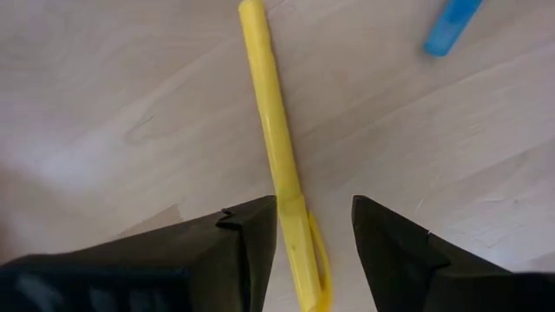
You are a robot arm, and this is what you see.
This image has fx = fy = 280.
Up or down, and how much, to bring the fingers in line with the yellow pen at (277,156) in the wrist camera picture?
up: 0.019 m
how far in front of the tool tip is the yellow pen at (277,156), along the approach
0.008 m
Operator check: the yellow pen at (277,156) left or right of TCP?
left
